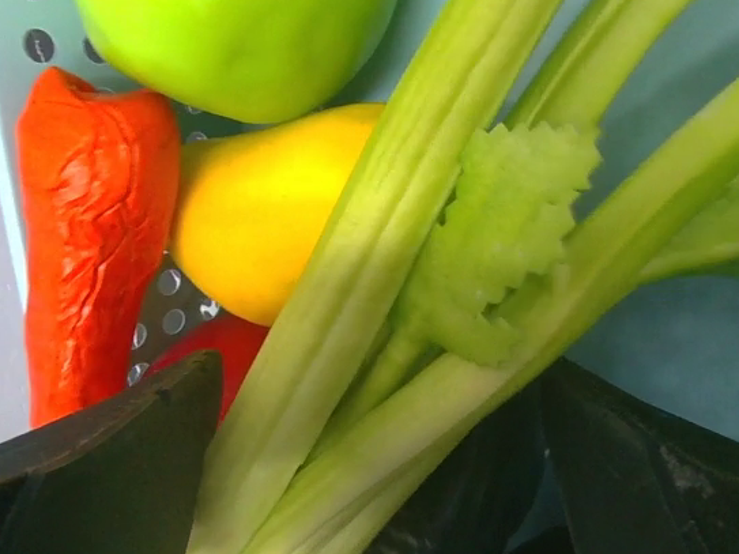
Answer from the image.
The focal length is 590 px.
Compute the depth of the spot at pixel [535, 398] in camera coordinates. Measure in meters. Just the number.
0.145
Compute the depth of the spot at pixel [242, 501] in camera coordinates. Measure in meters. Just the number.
0.118
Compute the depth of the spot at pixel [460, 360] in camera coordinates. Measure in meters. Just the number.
0.107
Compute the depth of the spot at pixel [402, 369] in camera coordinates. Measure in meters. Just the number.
0.112
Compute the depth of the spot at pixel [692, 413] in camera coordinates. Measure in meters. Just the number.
0.155
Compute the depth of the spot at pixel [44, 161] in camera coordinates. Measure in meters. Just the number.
0.142
